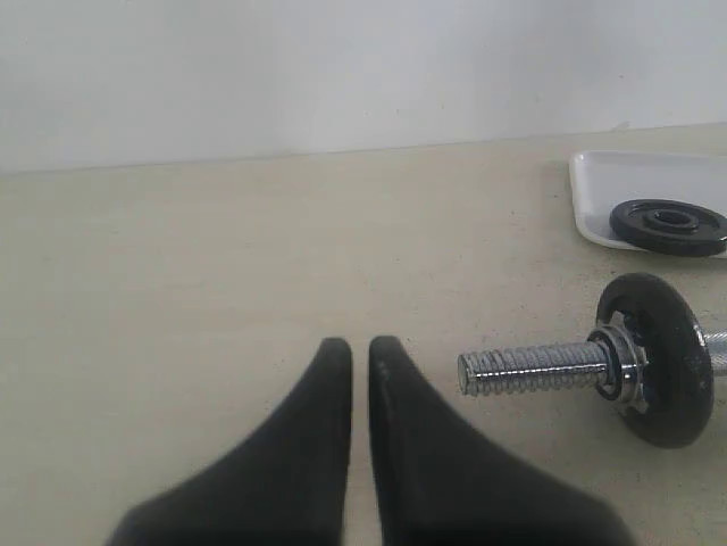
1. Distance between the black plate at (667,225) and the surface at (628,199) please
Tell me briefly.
Roughly 0.092 meters in a straight line.
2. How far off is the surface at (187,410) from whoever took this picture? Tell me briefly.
Close to 0.356 meters.
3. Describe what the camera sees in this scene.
A pale tabletop stands against a white wall, with most of its left side empty. On the right are a dumbbell bar with a black weight plate on it and a white tray holding another black disc. Two dark gripper fingers reach in from the bottom of the view.
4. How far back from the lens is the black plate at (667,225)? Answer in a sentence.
The depth is 0.455 meters.
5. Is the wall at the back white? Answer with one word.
Yes
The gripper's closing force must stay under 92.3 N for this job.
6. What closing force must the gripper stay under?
The gripper must stay under 92.3 N.
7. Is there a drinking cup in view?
No, there isn't one.
